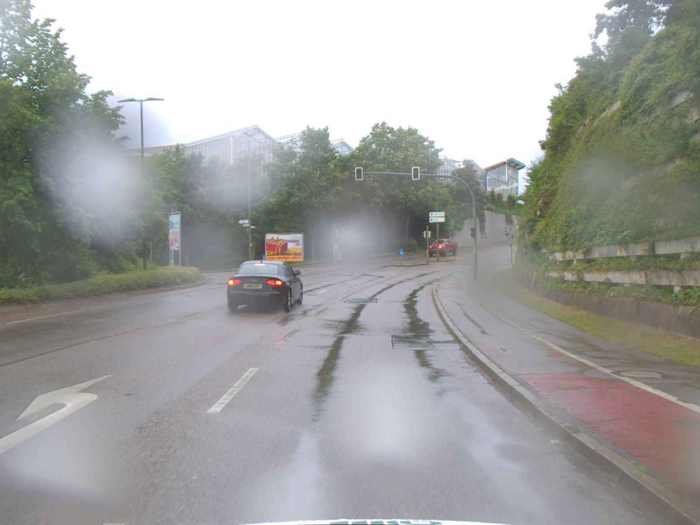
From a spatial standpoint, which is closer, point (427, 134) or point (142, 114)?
point (142, 114)

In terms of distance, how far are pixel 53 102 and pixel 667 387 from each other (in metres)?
19.3

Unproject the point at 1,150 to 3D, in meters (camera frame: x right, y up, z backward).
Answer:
(-11.09, 3.40, -22.49)

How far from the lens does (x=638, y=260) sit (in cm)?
1524

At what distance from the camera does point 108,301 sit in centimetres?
2316

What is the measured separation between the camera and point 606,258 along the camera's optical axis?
17262 millimetres

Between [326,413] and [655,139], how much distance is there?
12.7m

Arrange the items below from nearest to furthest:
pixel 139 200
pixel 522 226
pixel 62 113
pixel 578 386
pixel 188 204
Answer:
1. pixel 578 386
2. pixel 62 113
3. pixel 139 200
4. pixel 522 226
5. pixel 188 204

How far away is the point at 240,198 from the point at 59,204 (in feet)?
149

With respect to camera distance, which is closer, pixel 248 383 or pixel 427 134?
pixel 248 383

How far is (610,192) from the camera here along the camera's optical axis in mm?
19244

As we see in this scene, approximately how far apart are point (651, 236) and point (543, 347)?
4720mm

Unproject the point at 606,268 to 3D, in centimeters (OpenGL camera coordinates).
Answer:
(621, -15, -1713)

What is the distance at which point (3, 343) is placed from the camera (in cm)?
1237

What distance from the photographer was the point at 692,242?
511 inches

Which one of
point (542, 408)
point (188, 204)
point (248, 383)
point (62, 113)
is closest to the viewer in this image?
point (542, 408)

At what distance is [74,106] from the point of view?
73.1 ft

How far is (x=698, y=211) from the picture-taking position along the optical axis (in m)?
12.9

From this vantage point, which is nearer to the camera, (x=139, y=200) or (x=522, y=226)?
(x=139, y=200)

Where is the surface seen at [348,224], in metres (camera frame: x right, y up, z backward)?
(-0.12, 3.87, -75.56)

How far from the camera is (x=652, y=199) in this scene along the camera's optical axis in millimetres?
15910

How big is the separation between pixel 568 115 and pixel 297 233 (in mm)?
38552

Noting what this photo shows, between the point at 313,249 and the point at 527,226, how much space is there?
38.5 m
